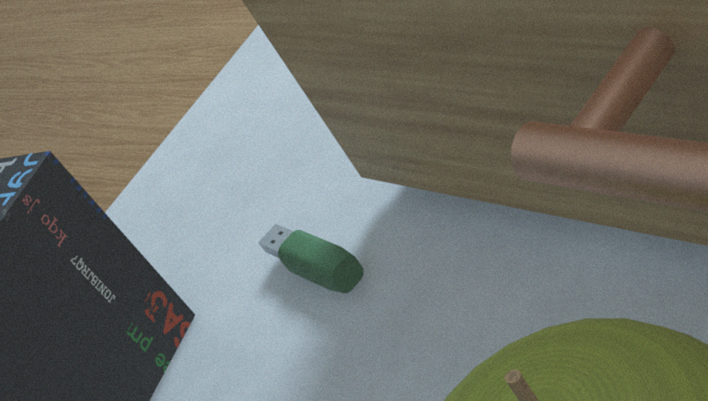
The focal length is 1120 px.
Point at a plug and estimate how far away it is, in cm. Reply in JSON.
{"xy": [314, 258], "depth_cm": 31.3}
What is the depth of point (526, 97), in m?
0.247
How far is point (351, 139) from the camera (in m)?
0.316
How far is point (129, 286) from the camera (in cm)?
32.0
